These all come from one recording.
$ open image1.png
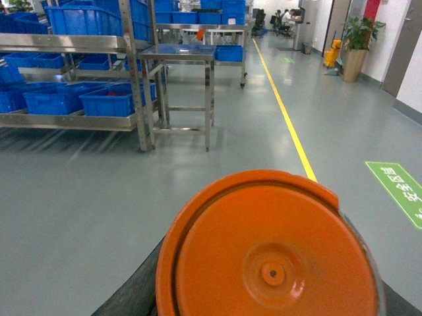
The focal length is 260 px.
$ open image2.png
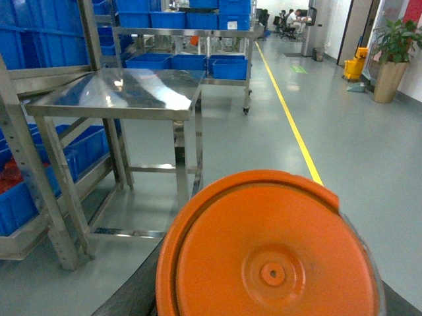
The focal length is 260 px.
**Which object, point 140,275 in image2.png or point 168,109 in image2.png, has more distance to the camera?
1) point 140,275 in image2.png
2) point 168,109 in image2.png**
2

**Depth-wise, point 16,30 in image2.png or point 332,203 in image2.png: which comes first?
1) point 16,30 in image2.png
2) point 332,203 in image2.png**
2

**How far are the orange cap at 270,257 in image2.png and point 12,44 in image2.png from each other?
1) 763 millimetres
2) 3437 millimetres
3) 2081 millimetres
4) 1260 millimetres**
4

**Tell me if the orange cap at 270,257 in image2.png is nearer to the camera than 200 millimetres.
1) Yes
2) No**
1

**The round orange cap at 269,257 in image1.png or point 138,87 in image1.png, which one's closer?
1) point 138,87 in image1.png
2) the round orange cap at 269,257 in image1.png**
2

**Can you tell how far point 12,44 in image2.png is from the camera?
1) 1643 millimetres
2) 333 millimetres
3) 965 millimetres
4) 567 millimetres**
3

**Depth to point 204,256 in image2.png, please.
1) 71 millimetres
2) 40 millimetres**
1

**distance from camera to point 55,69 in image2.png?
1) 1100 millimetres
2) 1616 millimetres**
1

